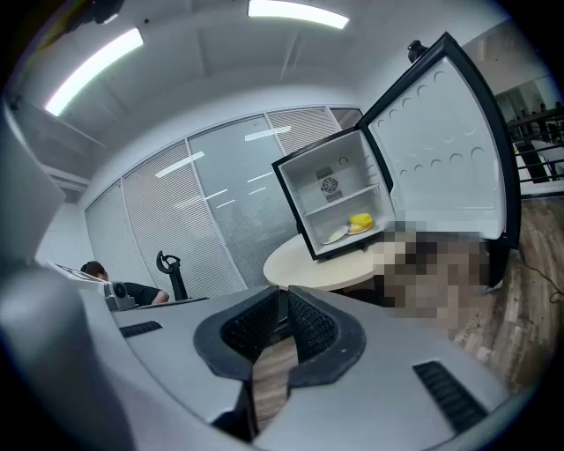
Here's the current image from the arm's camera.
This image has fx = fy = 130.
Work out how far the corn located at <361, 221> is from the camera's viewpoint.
20.1 inches

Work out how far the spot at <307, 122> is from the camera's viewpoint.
69.8 inches

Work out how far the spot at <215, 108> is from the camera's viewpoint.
57.2 inches

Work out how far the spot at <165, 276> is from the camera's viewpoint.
48.9 inches

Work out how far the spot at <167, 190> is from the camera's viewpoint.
52.1 inches

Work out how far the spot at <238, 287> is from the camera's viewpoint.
57.4 inches

